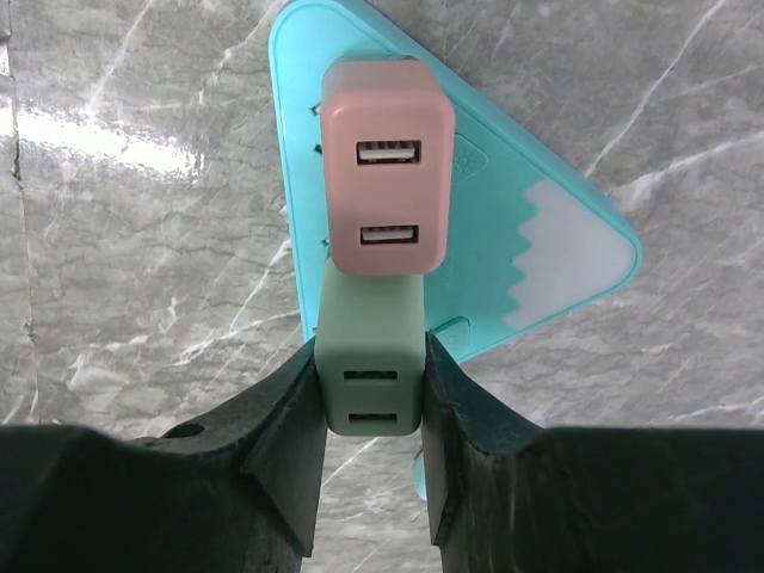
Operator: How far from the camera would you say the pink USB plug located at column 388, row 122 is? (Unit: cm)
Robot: About 9.4 centimetres
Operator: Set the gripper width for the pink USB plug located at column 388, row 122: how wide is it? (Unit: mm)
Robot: About 27 millimetres
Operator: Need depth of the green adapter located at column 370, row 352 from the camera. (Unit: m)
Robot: About 0.109 metres
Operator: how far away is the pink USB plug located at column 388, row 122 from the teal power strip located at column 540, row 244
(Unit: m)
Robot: About 0.080 metres
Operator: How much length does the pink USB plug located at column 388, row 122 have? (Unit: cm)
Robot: About 4.8 centimetres
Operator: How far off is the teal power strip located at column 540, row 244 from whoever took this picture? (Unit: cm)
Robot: About 15.4 centimetres
